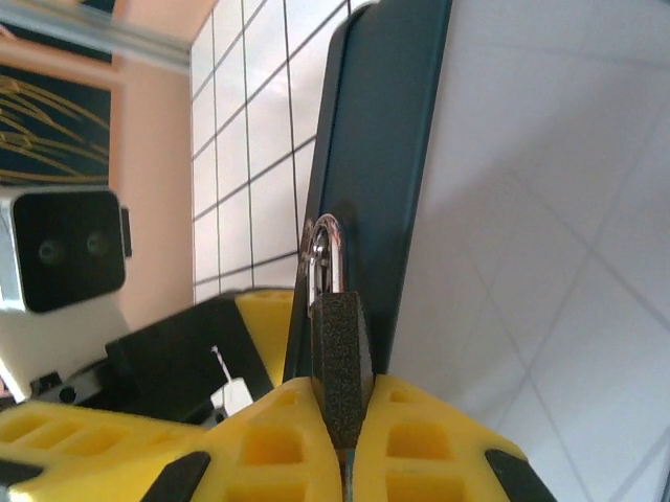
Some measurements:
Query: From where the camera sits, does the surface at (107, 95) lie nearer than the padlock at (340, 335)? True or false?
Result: false
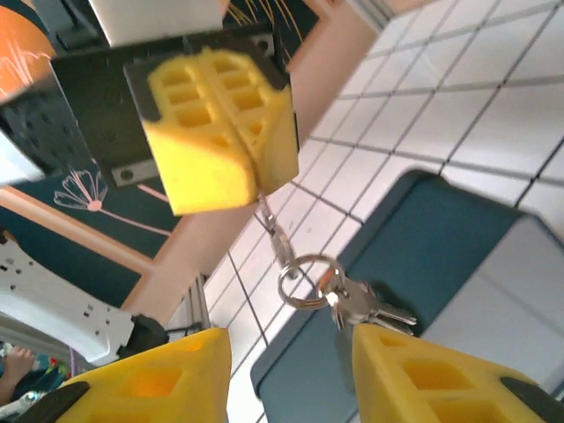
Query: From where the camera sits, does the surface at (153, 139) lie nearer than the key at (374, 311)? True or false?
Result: true
